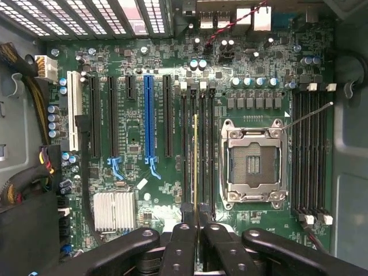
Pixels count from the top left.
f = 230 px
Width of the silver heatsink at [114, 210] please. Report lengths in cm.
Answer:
4.7 centimetres
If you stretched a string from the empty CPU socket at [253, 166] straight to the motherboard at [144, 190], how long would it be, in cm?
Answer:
12.8 centimetres
